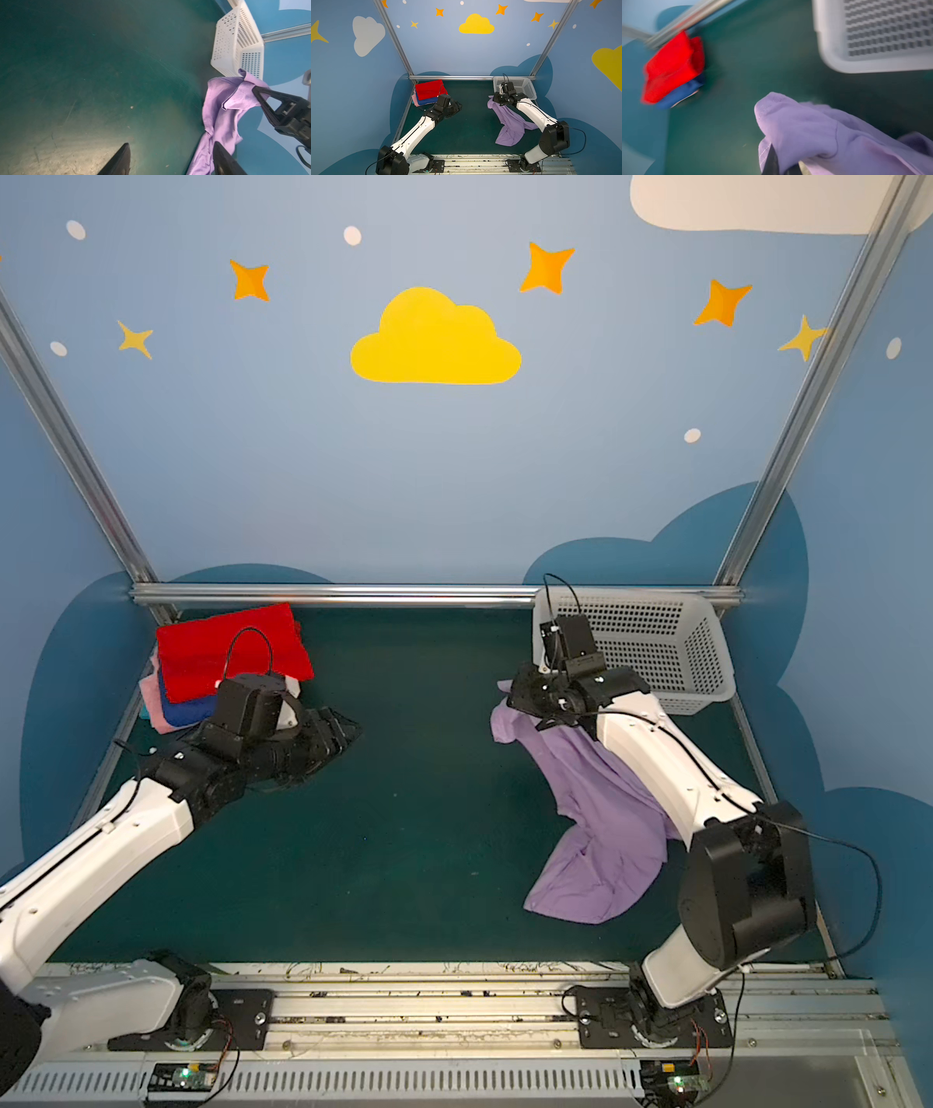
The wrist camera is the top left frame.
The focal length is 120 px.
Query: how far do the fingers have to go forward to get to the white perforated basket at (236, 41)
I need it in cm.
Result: 31.9cm
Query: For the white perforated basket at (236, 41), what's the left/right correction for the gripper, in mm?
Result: 204mm right
